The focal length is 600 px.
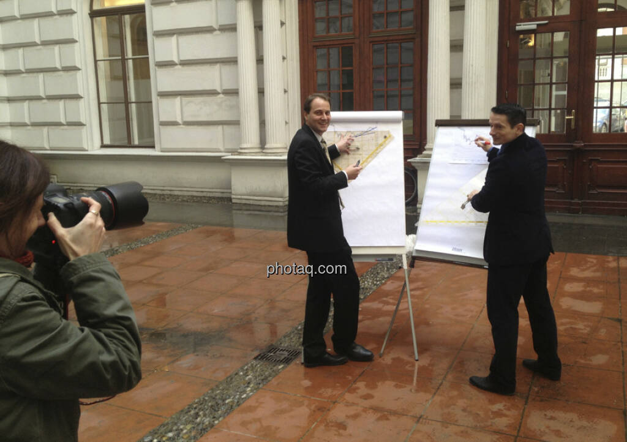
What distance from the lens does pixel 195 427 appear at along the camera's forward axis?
3.43m

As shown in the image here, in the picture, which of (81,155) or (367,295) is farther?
(81,155)

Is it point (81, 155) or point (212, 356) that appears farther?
point (81, 155)

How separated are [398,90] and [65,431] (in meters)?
9.47

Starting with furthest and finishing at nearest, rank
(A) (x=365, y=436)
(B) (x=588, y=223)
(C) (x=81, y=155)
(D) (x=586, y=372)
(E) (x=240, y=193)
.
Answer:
(C) (x=81, y=155) → (E) (x=240, y=193) → (B) (x=588, y=223) → (D) (x=586, y=372) → (A) (x=365, y=436)

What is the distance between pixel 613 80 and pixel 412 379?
6688mm

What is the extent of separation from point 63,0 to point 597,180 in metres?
10.8

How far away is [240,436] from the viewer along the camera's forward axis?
3312mm

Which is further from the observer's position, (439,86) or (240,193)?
(240,193)

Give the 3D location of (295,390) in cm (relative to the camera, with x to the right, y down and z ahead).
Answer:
(-11, 108, 384)

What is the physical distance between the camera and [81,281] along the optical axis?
1441 millimetres

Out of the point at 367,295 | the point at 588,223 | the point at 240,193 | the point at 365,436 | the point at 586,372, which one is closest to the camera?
the point at 365,436

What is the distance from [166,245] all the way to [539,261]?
5455mm

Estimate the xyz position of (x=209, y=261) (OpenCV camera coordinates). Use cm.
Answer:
(-122, 48, 707)

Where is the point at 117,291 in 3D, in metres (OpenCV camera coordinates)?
(-0.48, 0.17, 1.48)

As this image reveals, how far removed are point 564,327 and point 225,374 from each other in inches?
104

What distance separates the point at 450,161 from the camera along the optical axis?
14.0 ft

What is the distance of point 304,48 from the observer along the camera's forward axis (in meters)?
10.8

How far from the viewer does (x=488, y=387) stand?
372cm

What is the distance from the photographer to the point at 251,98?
417 inches

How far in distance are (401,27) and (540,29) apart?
224 centimetres

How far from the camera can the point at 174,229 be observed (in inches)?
353

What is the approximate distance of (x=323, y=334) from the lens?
4.72 metres
